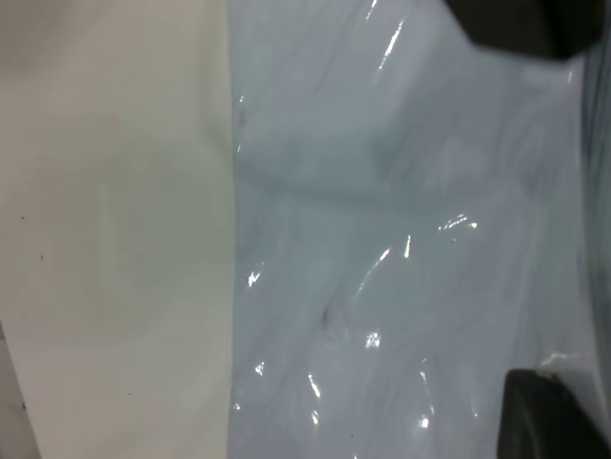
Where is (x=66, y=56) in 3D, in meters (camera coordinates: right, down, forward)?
(-0.133, -0.096, 0.360)

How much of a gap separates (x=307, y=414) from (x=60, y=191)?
0.18 metres

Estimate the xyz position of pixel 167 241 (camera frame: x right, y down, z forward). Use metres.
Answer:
(-0.069, 0.006, 0.317)

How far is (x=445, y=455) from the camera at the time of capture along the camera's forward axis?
25.3 cm

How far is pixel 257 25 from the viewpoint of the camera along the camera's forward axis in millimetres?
318

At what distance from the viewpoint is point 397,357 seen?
27.0 cm

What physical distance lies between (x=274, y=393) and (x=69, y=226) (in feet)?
0.48

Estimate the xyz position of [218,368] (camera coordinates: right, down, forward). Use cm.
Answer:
(-4.0, 6.4, 29.4)

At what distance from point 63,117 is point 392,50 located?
0.600 ft

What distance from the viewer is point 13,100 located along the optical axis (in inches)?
14.52

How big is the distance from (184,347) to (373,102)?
0.14 m

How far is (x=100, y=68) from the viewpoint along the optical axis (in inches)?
13.74

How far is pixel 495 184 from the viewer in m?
0.27

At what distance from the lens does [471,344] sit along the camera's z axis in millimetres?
262

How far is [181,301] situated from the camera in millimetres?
308

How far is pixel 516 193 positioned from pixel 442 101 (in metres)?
0.05

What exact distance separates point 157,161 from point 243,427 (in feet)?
0.45

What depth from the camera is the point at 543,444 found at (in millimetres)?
96
